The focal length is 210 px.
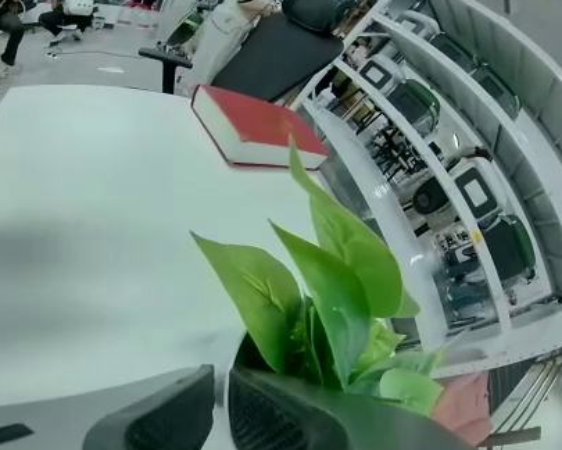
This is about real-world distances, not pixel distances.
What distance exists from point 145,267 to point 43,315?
0.334 feet

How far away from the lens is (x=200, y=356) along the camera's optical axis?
15.5 cm

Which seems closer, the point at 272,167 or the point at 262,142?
the point at 262,142

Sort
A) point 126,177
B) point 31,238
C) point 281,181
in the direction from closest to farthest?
point 31,238, point 126,177, point 281,181

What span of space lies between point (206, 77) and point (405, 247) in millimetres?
2868

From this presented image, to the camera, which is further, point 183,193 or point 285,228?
point 285,228

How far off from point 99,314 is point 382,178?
1.943 meters

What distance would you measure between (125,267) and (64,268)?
57 millimetres

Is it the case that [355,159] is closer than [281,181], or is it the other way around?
[281,181]

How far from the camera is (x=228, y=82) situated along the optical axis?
83.3 centimetres

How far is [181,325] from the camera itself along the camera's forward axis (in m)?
0.159

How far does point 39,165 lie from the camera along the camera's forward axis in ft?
0.450

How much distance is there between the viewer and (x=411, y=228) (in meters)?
1.620

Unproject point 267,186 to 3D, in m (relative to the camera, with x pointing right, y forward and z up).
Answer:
(-0.022, 0.360, 0.065)

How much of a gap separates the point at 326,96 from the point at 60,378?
1.839 meters

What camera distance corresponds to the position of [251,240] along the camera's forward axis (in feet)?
0.898

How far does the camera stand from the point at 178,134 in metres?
0.301

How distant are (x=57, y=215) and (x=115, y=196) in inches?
2.59

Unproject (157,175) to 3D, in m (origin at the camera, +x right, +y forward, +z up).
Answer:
(-0.151, 0.234, 0.068)

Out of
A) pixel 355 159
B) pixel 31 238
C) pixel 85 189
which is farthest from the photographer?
pixel 355 159

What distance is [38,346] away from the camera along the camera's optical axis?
7.1 cm

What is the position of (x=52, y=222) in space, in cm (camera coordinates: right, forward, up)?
(-21.1, 12.4, 1.3)

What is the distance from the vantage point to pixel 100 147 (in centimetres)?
20.1
